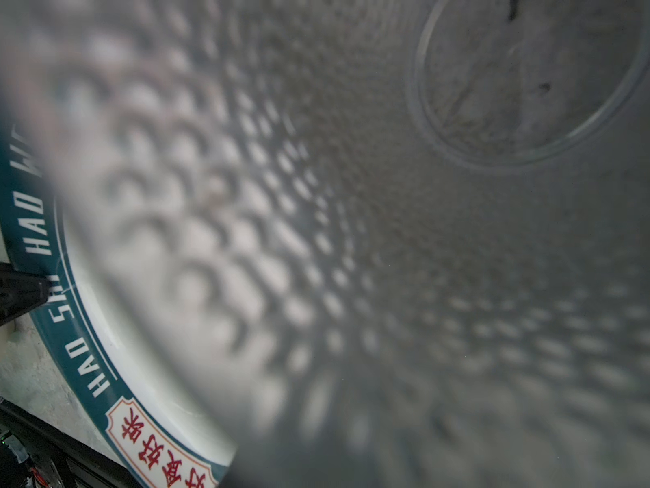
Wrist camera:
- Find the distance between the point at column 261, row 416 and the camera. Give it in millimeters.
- around 121 mm
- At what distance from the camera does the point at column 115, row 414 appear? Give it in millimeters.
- around 154 mm
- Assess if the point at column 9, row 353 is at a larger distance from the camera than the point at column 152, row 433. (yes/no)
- yes
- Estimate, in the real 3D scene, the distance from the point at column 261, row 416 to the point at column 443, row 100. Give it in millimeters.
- around 130 mm
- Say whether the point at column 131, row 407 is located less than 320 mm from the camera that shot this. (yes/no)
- yes
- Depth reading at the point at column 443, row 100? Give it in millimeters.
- around 72 mm
